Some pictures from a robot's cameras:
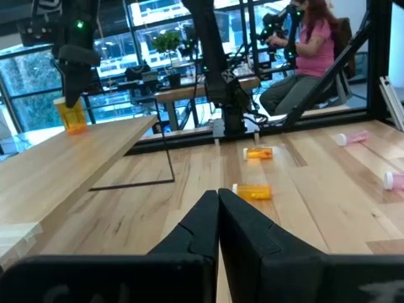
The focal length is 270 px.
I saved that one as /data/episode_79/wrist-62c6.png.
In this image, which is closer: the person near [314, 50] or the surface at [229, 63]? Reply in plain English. The surface at [229, 63] is in front.
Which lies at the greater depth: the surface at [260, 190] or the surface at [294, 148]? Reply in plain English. The surface at [294, 148] is further.
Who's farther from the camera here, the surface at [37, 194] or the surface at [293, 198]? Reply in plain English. The surface at [293, 198], by depth.
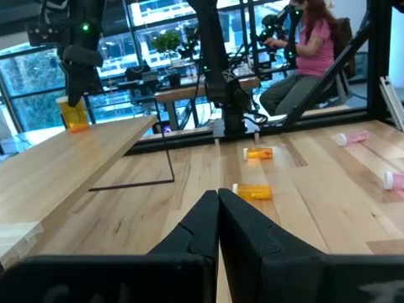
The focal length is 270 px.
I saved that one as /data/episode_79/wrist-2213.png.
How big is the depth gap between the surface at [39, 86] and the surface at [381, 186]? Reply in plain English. It's 3784 millimetres farther away.
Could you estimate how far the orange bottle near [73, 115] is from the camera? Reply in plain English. Maybe 481 millimetres.
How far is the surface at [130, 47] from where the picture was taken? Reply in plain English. I'd say 4048 millimetres.
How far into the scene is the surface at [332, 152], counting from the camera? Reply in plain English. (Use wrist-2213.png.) Maybe 584 millimetres.
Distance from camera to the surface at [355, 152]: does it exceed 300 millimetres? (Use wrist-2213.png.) Yes
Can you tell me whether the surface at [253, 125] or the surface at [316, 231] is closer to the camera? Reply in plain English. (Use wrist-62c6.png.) Going with the surface at [316, 231].
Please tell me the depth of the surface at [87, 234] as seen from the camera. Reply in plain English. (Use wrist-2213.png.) It's 440 millimetres away.
